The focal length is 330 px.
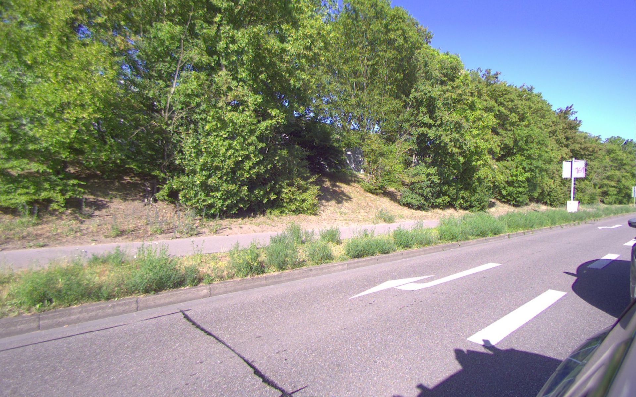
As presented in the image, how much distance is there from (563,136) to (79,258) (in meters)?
42.4

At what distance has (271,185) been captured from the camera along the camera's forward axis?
1229 cm

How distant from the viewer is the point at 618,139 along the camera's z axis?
220ft

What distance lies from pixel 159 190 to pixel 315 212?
19.2 feet

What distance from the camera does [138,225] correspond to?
29.3ft

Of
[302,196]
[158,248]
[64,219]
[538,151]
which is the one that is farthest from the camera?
[538,151]

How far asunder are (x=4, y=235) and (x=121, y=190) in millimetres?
3638

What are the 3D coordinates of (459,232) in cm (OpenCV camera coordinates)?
(457, 114, 1027)

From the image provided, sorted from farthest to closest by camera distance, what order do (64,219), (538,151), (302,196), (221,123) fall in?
(538,151) > (302,196) > (221,123) > (64,219)

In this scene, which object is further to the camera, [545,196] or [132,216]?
[545,196]

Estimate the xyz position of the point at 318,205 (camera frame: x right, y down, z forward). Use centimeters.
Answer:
(19, 45, 1434)

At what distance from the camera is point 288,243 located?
25.1 feet

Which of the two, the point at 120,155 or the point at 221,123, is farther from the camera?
the point at 221,123

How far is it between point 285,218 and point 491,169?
1536 cm

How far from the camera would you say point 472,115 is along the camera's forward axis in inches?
698

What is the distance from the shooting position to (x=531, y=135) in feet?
89.2

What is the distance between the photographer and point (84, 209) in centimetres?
900

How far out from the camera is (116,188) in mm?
10456

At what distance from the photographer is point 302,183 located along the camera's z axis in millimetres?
13101

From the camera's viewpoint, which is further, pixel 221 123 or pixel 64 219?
pixel 221 123

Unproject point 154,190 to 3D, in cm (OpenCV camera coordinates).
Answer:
(-505, -13, 1041)

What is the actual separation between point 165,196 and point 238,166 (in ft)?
7.60

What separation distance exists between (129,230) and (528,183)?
30.0 meters
